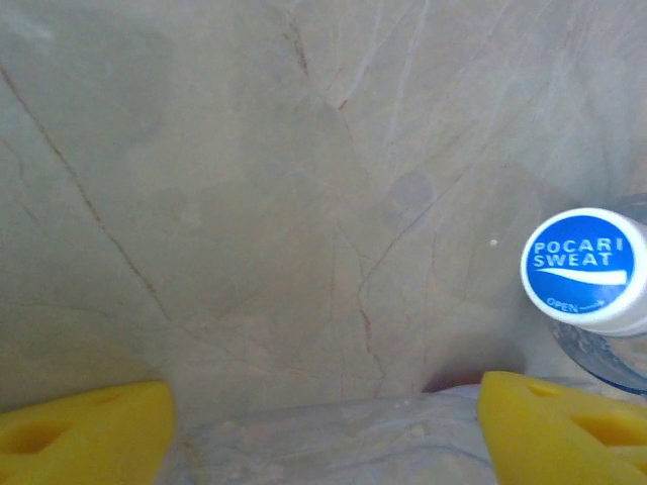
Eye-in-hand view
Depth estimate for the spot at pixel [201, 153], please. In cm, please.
Maybe 7cm.
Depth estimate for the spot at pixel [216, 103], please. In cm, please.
Maybe 7cm.
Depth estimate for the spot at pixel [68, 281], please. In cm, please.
Maybe 7cm.
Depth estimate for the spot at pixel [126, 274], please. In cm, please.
Maybe 7cm.
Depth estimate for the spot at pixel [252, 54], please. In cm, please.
Maybe 7cm.
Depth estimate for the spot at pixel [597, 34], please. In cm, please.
Maybe 12cm.
